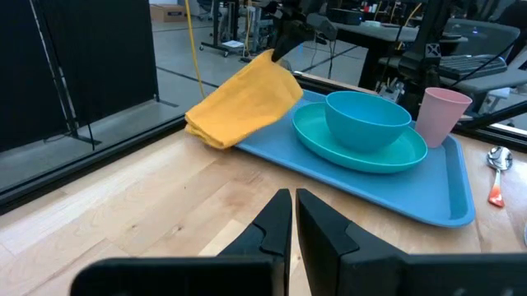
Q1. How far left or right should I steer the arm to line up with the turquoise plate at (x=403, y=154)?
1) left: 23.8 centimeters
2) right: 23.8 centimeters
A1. 2

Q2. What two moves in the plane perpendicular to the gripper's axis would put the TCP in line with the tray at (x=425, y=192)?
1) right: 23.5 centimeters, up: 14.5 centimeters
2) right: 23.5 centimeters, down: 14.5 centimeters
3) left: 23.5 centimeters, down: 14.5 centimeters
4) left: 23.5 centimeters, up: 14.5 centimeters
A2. 2

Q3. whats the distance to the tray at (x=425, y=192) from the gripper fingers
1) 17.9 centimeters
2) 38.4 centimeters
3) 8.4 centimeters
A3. 2

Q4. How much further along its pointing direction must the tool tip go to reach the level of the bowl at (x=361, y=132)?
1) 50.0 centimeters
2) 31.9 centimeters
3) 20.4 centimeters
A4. 2

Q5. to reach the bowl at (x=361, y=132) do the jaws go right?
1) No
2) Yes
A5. 2

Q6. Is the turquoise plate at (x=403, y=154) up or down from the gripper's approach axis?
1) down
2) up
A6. 1

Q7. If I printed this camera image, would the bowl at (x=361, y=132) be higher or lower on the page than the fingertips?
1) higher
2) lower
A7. 1

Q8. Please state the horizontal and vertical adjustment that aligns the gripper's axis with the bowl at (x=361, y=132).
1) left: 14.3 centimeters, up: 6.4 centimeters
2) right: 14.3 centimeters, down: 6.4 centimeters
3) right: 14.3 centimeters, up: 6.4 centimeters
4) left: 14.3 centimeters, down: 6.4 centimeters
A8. 2

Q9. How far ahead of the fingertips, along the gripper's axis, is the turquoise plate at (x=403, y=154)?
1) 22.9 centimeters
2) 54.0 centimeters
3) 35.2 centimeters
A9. 3

